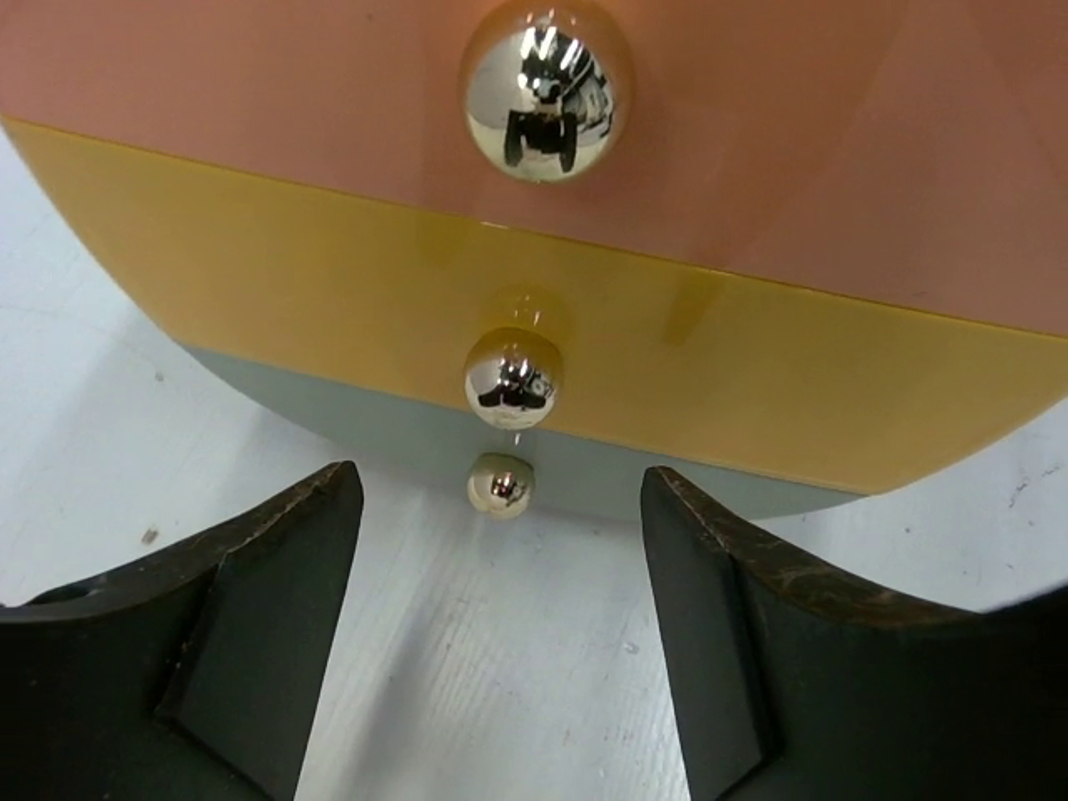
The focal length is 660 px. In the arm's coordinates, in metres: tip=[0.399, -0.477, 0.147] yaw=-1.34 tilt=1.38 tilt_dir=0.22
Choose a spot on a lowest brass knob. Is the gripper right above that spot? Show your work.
Lowest brass knob: pixel (498, 484)
Spot straight below the gripper: (494, 598)
Error right in the image ~ 0.001 m
Error up in the image ~ 0.022 m
Image right, in the arm's axes = (cos(yaw), sin(yaw)) = (cos(-1.34), sin(-1.34)) = (0.229, -0.973)
Image up, in the arm's axes = (-sin(yaw), cos(yaw)) = (0.973, 0.229)
Move = error right * image right + error up * image up = 0.001 * (0.229, -0.973) + 0.022 * (0.973, 0.229) = (0.022, 0.004) m
Target = tip + move = (0.399, -0.477) + (0.022, 0.004) = (0.421, -0.473) m
Length of the move = sqrt(0.022**2 + 0.004**2) = 0.022 m
Lined up (within 0.02 m)? 0.022 >= 0.02, so no
